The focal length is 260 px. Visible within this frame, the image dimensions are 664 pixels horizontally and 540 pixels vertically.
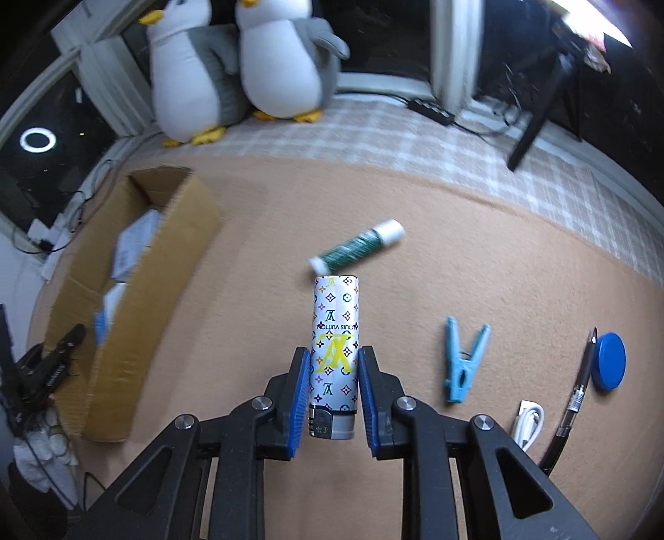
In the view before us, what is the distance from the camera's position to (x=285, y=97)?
0.248 m

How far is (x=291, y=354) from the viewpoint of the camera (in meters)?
0.174

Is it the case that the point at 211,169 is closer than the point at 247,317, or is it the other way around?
the point at 247,317

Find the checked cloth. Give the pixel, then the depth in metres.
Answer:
[415,137], 0.245 metres

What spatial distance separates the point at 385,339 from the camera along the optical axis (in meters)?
0.168

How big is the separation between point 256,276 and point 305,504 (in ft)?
0.593

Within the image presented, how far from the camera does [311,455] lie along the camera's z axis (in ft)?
0.475

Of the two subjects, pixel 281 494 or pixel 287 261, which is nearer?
pixel 281 494

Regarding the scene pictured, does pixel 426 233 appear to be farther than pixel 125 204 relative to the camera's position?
No

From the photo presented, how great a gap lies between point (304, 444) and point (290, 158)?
0.273 m

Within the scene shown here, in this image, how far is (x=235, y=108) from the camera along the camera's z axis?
0.293m

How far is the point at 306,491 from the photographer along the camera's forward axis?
134 millimetres

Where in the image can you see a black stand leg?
[535, 125]

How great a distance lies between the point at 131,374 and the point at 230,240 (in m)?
0.155

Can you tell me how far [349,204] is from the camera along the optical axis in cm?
21.6

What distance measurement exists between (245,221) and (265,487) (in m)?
0.228

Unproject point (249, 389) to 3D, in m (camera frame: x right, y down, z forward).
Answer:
(-0.061, 0.073, 0.168)

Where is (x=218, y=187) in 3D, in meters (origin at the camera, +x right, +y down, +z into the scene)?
(-0.132, -0.116, 0.257)

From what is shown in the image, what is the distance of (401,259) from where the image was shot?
18.8 centimetres
